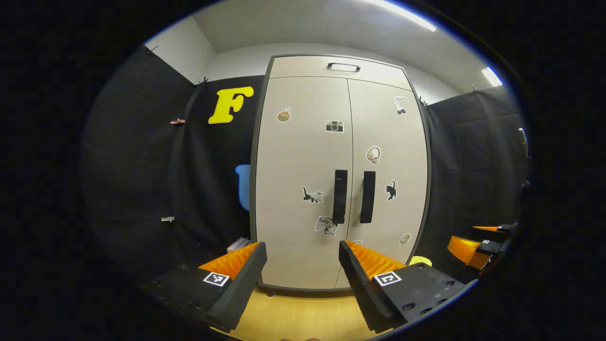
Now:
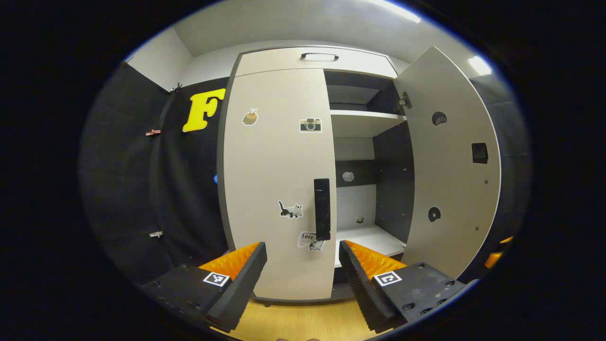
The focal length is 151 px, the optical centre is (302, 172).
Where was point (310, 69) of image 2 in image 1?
[336, 78]
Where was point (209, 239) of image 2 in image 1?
[222, 228]
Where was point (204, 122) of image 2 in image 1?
[230, 116]
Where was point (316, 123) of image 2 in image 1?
[339, 125]
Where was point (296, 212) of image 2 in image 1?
[316, 198]
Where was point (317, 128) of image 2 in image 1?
[340, 129]
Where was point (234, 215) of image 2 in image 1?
[261, 198]
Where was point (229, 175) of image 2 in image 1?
[261, 165]
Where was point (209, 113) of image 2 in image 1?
[235, 109]
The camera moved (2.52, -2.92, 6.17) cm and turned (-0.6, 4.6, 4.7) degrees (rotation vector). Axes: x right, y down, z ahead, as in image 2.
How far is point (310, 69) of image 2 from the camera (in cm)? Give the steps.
In image 1: (336, 78)
Lens distortion: too large to triangulate
Estimated depth: about 32.5 cm
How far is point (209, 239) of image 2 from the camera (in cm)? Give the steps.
In image 1: (222, 228)
Lens distortion: too large to triangulate
Estimated depth: about 70.1 cm
